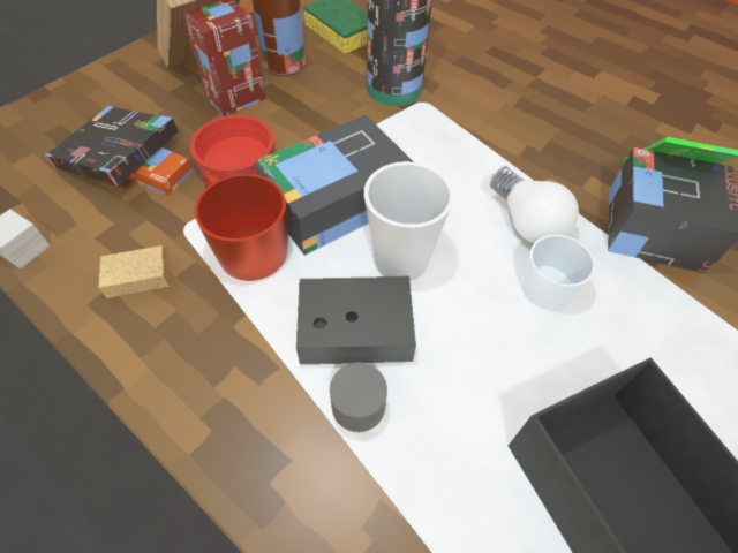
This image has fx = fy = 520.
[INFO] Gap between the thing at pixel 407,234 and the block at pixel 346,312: 1.0 centimeters
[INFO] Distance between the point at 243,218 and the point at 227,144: 11.5 centimeters
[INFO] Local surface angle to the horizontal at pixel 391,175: 83 deg
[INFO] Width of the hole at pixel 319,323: 1.1 centimeters
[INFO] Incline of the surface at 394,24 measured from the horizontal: 90 deg
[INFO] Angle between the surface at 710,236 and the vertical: 0 deg
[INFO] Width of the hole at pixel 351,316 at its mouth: 1.0 centimeters
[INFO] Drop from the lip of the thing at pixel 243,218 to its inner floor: 6.2 centimeters
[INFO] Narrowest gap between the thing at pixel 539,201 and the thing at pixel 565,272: 0.9 centimeters
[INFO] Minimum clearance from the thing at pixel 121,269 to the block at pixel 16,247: 6.5 centimeters
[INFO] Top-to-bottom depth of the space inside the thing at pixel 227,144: 2.2 centimeters
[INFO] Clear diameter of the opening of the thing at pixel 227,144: 7.4 centimeters
